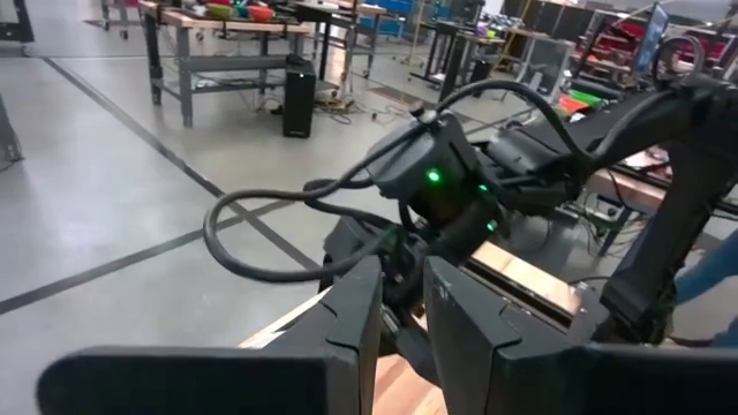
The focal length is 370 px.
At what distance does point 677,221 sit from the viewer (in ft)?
1.461

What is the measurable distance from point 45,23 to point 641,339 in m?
6.239

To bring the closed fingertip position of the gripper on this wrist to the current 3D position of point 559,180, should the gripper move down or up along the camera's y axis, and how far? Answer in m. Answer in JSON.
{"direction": "up", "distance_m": 0.043}

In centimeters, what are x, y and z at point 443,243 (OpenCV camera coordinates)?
(5.8, 2.7, 29.9)

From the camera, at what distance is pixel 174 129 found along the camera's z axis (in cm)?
315.1

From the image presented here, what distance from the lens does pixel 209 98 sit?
12.939 ft

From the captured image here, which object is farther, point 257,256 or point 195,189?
point 195,189

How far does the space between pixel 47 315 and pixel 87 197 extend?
925 mm

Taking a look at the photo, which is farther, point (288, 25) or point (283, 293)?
point (288, 25)

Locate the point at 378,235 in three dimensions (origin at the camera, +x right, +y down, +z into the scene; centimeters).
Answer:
(0.6, 1.9, 28.5)

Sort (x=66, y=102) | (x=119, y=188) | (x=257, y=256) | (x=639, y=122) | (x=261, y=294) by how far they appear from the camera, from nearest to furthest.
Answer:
(x=639, y=122) → (x=261, y=294) → (x=257, y=256) → (x=119, y=188) → (x=66, y=102)

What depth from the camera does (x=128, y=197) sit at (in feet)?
7.301

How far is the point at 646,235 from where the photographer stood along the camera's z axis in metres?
0.490

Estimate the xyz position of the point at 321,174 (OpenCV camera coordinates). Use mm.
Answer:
(-395, -282, 2944)

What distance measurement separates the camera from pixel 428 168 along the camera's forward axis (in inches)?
10.21

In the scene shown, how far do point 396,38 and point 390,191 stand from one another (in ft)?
21.491

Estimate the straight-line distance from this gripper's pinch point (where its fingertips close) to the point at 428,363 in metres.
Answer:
0.167

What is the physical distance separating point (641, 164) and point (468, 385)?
1.829 meters

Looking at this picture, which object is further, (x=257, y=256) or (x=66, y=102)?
(x=66, y=102)

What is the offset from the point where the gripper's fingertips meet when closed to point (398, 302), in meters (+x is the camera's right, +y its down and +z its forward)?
(0.011, 0.053, 0.183)

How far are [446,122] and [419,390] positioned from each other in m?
0.387

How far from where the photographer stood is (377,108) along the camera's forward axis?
473.5cm

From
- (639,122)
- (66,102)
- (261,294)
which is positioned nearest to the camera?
(639,122)

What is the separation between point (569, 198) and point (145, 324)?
1.688m

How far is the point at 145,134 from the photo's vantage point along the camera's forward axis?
2.986 m

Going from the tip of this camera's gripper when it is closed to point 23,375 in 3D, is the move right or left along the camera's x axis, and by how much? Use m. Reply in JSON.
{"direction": "left", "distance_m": 1.187}

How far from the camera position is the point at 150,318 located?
153.6 centimetres
